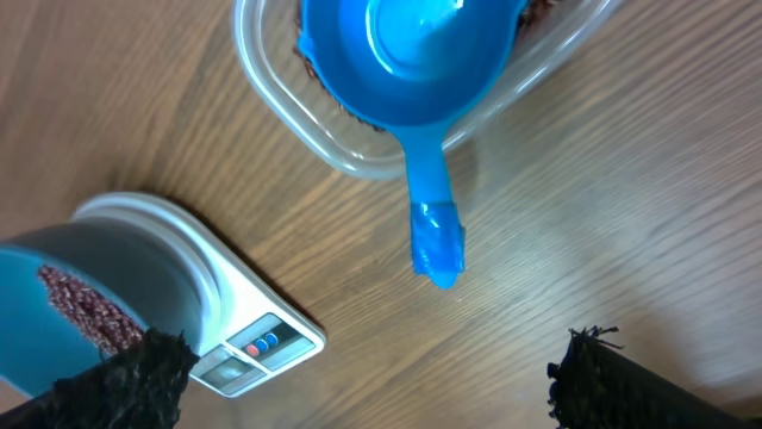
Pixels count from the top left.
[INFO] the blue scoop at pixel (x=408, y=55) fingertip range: 14 cm.
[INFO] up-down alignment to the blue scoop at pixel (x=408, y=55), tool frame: Up: 6 cm.
